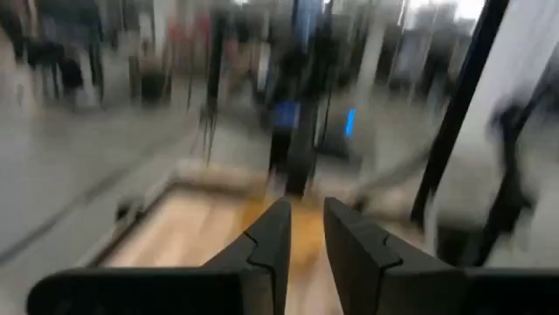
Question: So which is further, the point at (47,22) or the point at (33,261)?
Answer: The point at (47,22)

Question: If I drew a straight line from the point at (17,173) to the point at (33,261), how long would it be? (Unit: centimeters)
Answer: ~97 cm

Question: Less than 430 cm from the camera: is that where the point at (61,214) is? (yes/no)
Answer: Yes

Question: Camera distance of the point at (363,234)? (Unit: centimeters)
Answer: ~7 cm

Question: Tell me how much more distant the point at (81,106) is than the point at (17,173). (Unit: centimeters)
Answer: ~115 cm

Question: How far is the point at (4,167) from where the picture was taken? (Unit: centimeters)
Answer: ~209 cm

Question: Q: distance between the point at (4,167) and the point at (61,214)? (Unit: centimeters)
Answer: ~81 cm

